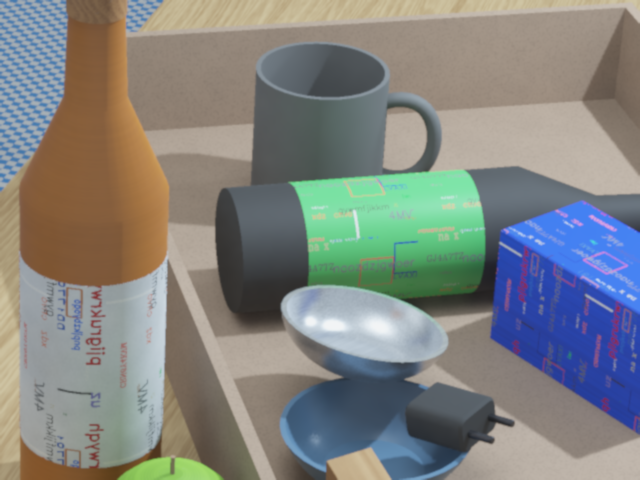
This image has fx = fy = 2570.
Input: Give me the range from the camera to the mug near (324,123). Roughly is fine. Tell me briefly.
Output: Estimated at 1.6 m.
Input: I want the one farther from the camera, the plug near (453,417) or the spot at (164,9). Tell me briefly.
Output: The spot at (164,9), I'd say.
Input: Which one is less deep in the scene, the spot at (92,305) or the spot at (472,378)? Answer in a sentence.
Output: I'd say the spot at (92,305).
